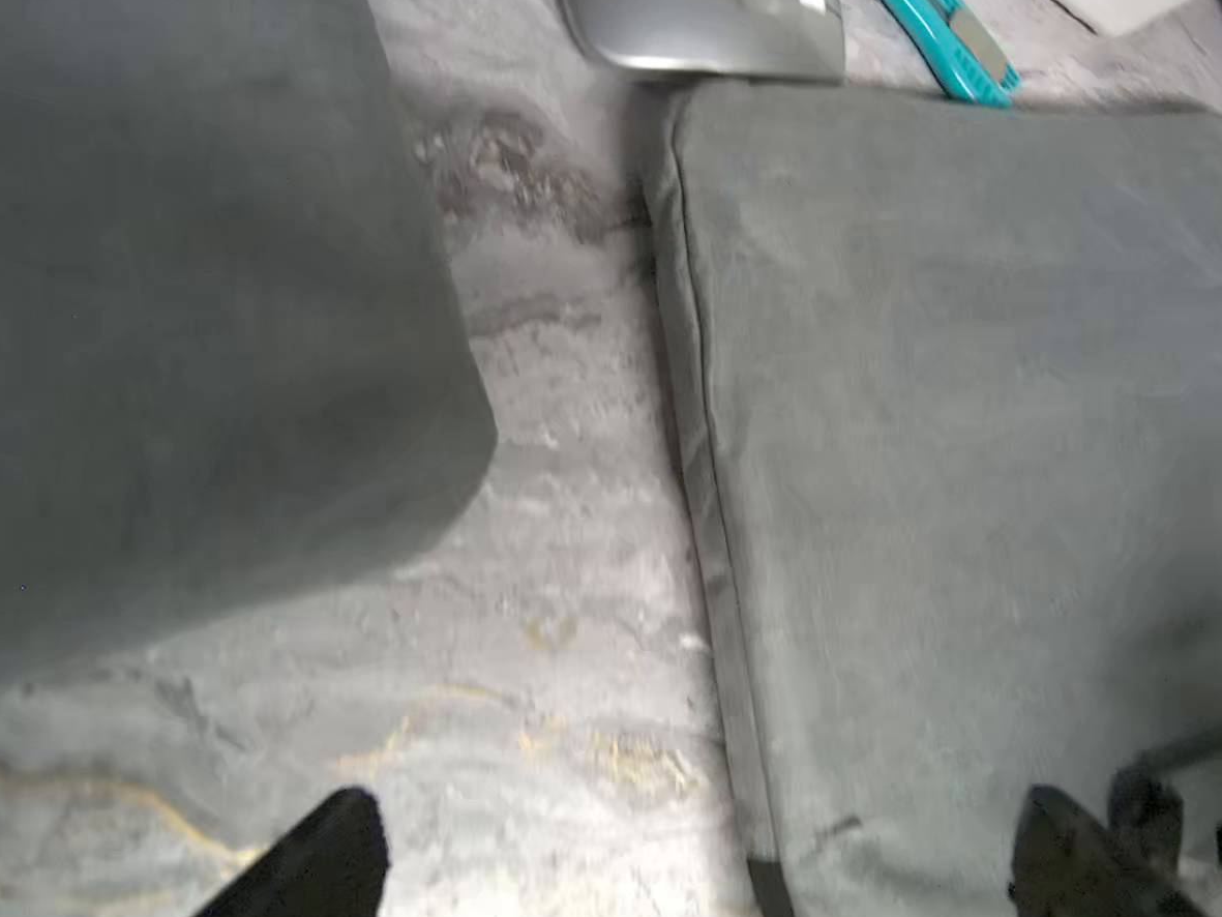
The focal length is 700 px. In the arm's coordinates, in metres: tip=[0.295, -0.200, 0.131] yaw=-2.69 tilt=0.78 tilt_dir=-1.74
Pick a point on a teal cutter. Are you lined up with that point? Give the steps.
Teal cutter: at (955, 42)
Where the gripper would land if lowered vertically: (499, 698)
Offset right in the picture ≈ 0.176 m
Offset up in the picture ≈ 0.240 m
Picture right, in the arm's axes = (cos(yaw), sin(yaw)) = (cos(-2.69), sin(-2.69)) = (-0.900, -0.436)
Picture up, in the arm's axes = (-sin(yaw), cos(yaw)) = (0.436, -0.900)
Move = offset right · picture right + offset up · picture up = 0.176 · (-0.900, -0.436) + 0.240 · (0.436, -0.900) = (-0.054, -0.293) m
Goal = tip + move = (0.295, -0.200) + (-0.054, -0.293) = (0.241, -0.493) m
Length of the move = √((-0.054)² + (-0.293)²) = 0.298 m
Lined up (within 0.02 m)? 0.298 ≥ 0.02, so no
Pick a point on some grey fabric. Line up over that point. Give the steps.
Grey fabric: at (1017, 556)
Where the gripper would land if lowered vertically: (499, 698)
Offset right in the picture ≈ 0.167 m
Offset up in the picture ≈ 0.038 m
Picture right, in the arm's axes = (cos(yaw), sin(yaw)) = (cos(-2.69), sin(-2.69)) = (-0.900, -0.436)
Picture up, in the arm's axes = (-sin(yaw), cos(yaw)) = (0.436, -0.900)
Move = offset right · picture right + offset up · picture up = 0.167 · (-0.900, -0.436) + 0.038 · (0.436, -0.900) = (-0.134, -0.107) m
Goal = tip + move = (0.295, -0.200) + (-0.134, -0.107) = (0.161, -0.307) m
Length of the move = √((-0.134)² + (-0.107)²) = 0.171 m
Lined up before the move (within 0.02 m)? 0.171 ≥ 0.02, so no
